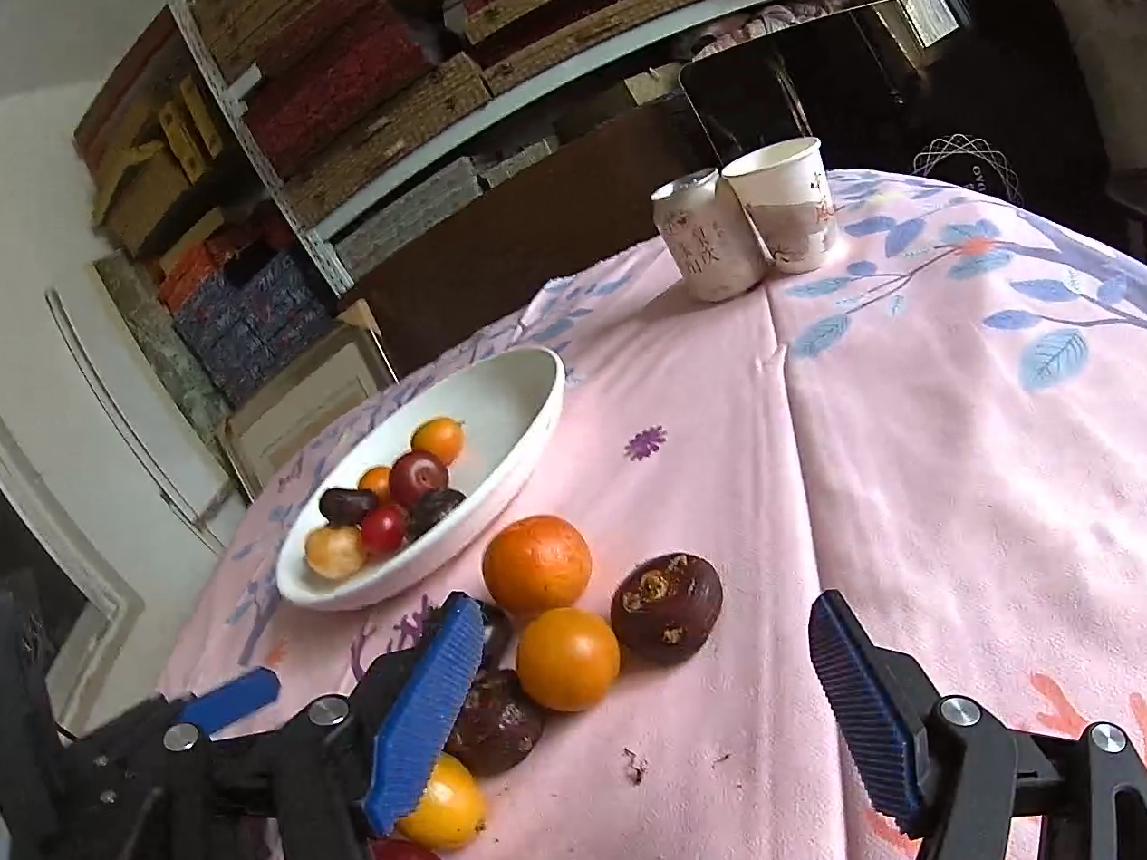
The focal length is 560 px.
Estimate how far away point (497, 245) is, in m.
1.130
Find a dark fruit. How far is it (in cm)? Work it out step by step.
Position in the image: (667, 604)
Edges: (641, 655), (691, 555)
Size in the image = √((691 - 641)² + (655 - 555)²) = 112 px
Actual size ≈ 3.9 cm
Depth = focal length × actual size / size in the image = 560 × 3.9 / 112 = 19.5 cm
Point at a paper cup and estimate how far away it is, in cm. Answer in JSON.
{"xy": [782, 187], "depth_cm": 32.8}
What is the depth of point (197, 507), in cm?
118.3
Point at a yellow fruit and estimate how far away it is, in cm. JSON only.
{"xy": [450, 813], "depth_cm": 14.8}
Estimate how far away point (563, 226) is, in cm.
111.0
